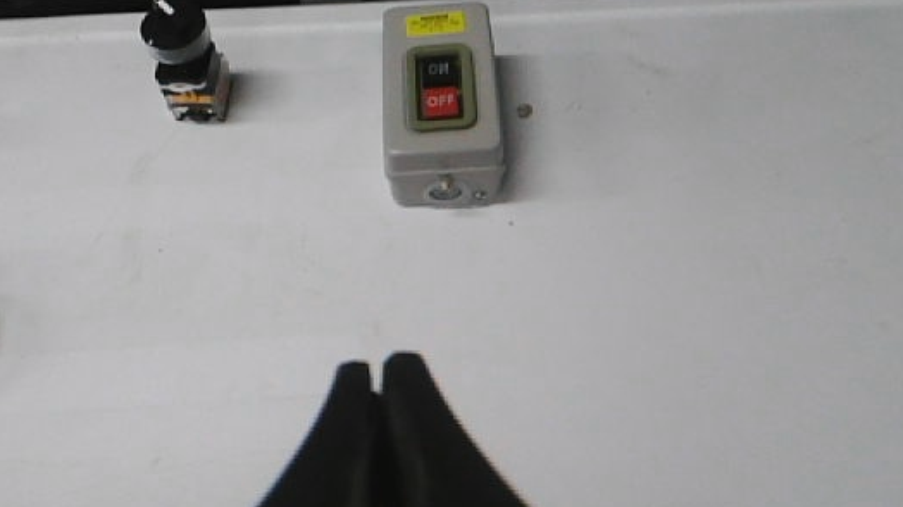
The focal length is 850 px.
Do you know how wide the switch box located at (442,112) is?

Edge to edge, the switch box located at (442,112) spans 5.7 cm.

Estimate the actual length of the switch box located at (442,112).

Taking its longest dimension, the switch box located at (442,112) measures about 10.5 cm.

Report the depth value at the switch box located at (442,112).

The distance between the lens and the switch box located at (442,112) is 40.8 cm.

